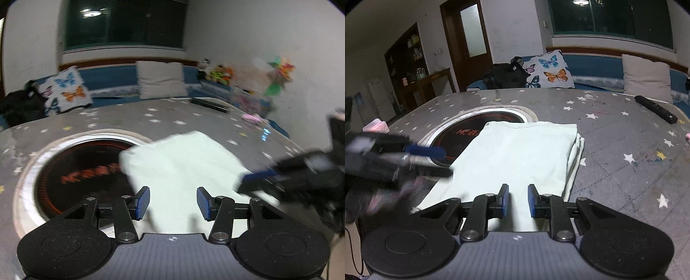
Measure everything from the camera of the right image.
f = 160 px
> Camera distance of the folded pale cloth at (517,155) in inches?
Somewhere near 8 inches.
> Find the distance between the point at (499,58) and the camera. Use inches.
About 81 inches.
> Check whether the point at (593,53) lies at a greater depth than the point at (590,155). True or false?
true
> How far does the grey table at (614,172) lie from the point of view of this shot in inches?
Maybe 8 inches.
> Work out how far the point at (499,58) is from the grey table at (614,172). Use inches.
Close to 92 inches.
